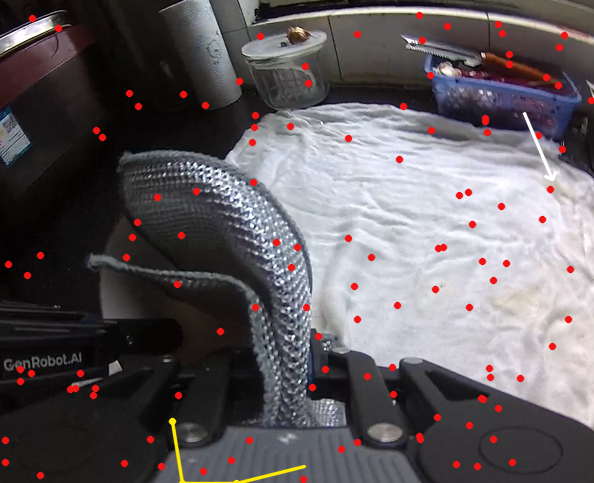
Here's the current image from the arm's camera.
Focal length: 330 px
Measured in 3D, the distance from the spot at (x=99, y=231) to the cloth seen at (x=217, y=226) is twenty-nine centimetres.
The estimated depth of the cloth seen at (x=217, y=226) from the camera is ten centimetres.
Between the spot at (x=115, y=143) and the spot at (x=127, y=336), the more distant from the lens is the spot at (x=115, y=143).
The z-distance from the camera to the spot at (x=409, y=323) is eighteen centimetres.
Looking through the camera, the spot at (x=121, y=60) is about forty-six centimetres away.
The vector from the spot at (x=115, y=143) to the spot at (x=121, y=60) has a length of sixteen centimetres.
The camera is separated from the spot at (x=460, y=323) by seventeen centimetres.
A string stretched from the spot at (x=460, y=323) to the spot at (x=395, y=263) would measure six centimetres.
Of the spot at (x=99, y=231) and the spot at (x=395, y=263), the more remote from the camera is the spot at (x=99, y=231).
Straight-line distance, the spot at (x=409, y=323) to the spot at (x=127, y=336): fifteen centimetres.
